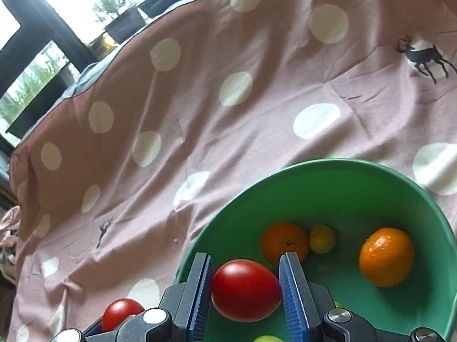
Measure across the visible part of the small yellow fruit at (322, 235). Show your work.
True size ≈ 2.6 cm
Endpoints: (322, 225), (322, 254)
Size in the image = 254 - 225 = 29 px
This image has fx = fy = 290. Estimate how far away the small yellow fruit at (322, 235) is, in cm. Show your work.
Distance from the camera = focal length * true size / size in the image = 290 * 2.6 / 29 = 26.0 cm
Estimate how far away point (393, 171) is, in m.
0.187
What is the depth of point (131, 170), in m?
0.526
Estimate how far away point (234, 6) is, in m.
0.486
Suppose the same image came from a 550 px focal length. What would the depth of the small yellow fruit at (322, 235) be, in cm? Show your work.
Distance from the camera = focal length * true size / size in the image = 550 * 2.6 / 29 = 49.3 cm
